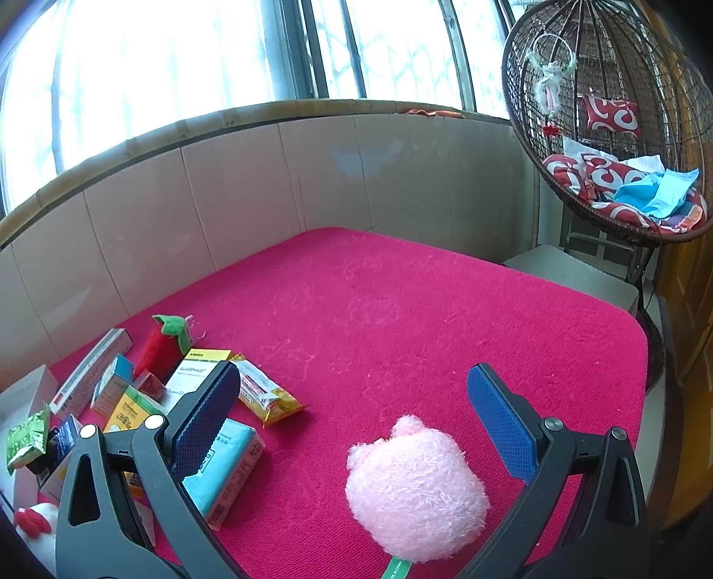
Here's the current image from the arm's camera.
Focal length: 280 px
Say the depth of the point at column 395, row 325. Measure in cm. Reply in plain English.

Looks like 26 cm.

What's the spatial distance between the point at column 545, row 171 and the point at column 411, row 110 (cm)? Reply in plain English.

It comes to 45 cm.

What distance separates the point at column 545, row 171 from the camera (cm)? Reply in plain English.

Somewhere near 62 cm.

Tell me which of the point at column 414, row 249 and the point at column 572, row 296 is more distant from the lens. Reply in plain English.

The point at column 414, row 249 is the farther one.

How far does the camera sit from the point at column 411, row 110 (cm)? Reply in plain English.

The camera is 69 cm from the point at column 411, row 110.

Next: the point at column 206, row 101 or the point at column 167, row 262, which is closer to the camera? Reply in plain English.

Looks like the point at column 167, row 262.

